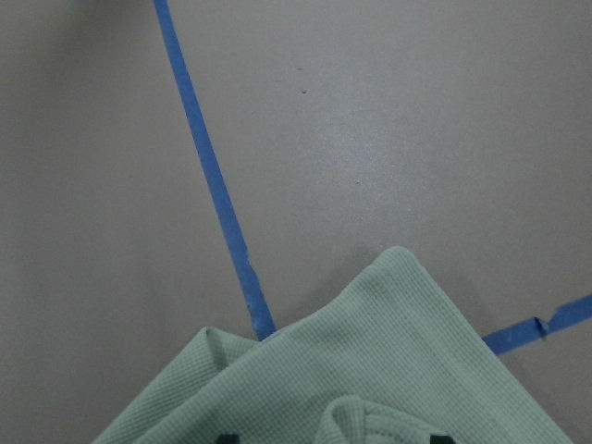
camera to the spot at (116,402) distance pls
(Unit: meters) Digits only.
0.21

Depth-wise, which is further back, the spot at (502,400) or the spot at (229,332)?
spot at (229,332)

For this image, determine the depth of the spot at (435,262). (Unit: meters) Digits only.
0.23

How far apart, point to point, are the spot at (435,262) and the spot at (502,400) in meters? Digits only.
0.07

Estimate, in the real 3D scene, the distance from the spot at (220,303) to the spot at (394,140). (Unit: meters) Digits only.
0.14

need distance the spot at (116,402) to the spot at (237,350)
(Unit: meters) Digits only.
0.06

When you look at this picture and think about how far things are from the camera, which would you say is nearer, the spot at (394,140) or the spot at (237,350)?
spot at (237,350)

